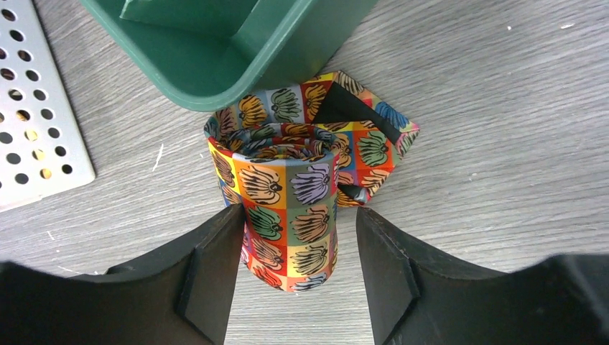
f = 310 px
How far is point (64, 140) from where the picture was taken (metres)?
~0.248m
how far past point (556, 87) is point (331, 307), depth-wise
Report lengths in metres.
~0.073m
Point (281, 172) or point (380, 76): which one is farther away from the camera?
Point (380, 76)
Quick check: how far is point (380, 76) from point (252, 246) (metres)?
~0.111m
